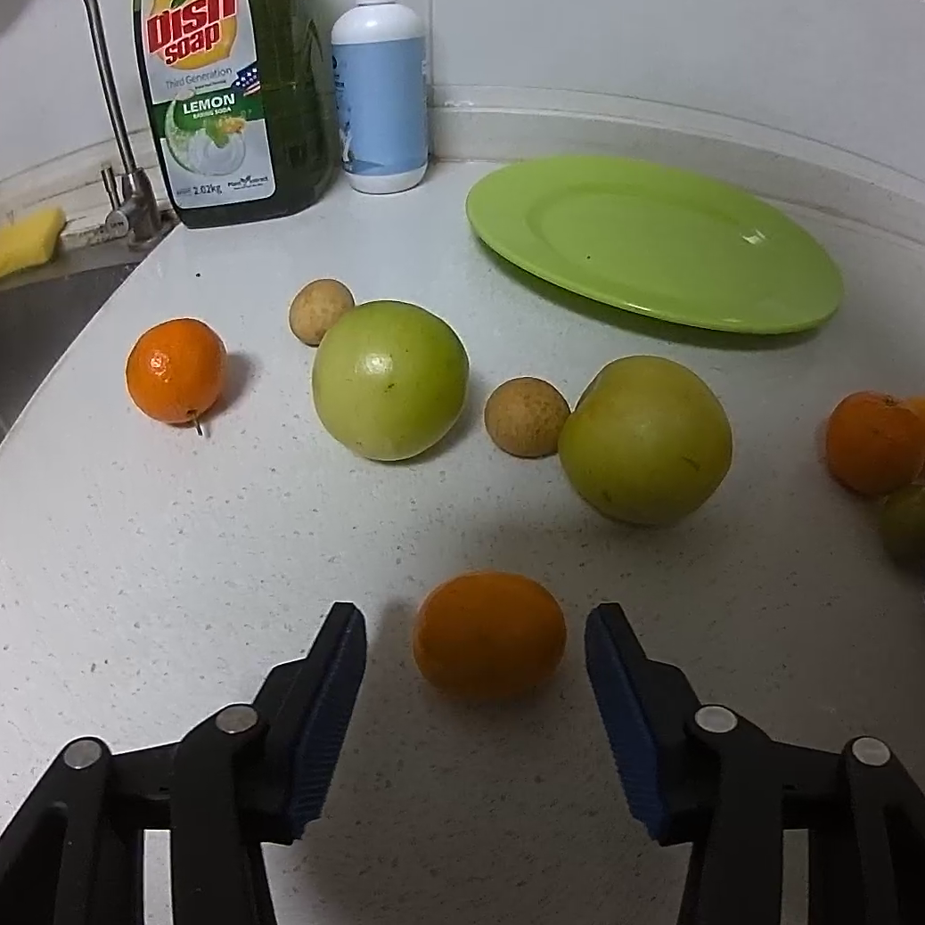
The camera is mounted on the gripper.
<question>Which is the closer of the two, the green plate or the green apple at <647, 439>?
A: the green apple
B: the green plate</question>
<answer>A</answer>
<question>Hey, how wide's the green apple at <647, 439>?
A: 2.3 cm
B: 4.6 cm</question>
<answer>B</answer>
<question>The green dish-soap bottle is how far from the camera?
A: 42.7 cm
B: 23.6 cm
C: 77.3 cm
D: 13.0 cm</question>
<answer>B</answer>
